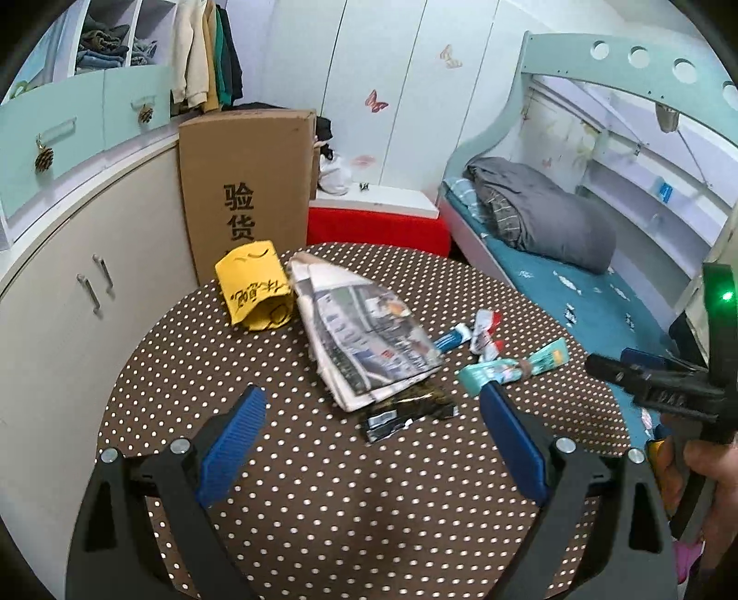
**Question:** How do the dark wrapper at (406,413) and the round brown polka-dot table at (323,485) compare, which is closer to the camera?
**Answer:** The nearer one is the round brown polka-dot table.

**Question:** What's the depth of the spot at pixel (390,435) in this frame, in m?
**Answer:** I'd say 0.207 m.

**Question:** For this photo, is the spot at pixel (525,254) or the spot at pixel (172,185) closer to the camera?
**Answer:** Closer: the spot at pixel (172,185)

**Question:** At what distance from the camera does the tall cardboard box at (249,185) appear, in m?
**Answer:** I'd say 0.806 m.

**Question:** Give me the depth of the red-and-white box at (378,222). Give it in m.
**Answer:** About 1.359 m from the camera.

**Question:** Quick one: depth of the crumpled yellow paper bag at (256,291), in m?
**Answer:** Estimated at 0.233 m.

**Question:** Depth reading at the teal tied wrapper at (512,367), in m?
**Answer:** Close to 0.260 m.

